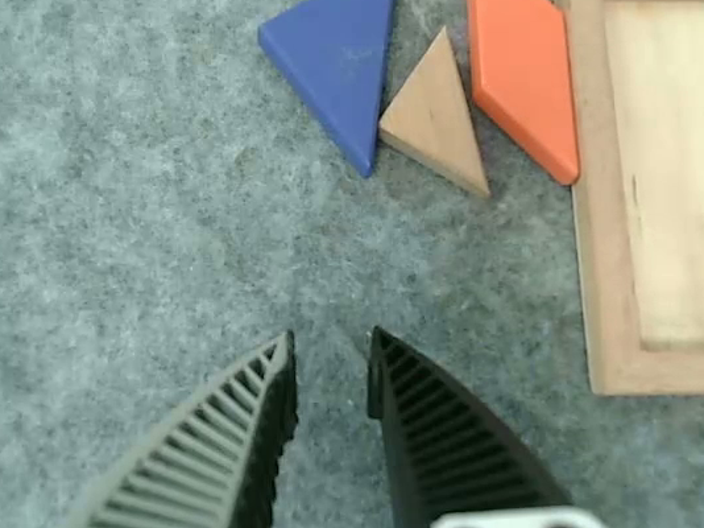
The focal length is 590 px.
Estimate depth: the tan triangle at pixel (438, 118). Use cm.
15.6 cm
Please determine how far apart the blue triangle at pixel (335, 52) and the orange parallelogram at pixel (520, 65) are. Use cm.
4.8 cm
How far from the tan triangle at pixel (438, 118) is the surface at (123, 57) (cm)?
8.9 cm
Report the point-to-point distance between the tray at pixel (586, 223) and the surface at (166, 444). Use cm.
11.5 cm
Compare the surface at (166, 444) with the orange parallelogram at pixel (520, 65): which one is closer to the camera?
The surface at (166, 444)
